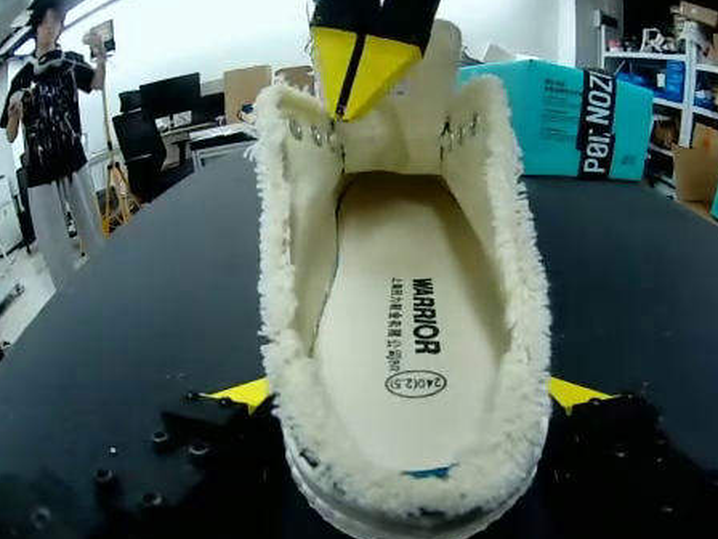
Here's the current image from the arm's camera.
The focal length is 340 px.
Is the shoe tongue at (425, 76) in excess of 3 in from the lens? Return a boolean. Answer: True
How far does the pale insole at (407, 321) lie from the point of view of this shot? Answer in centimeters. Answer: Maybe 12 cm.
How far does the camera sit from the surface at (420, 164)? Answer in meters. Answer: About 0.18 m from the camera.
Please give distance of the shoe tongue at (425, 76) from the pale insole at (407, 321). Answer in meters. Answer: 0.11 m or so.
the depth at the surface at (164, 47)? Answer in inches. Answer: It's 99 in away.
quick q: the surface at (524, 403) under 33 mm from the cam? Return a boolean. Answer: False
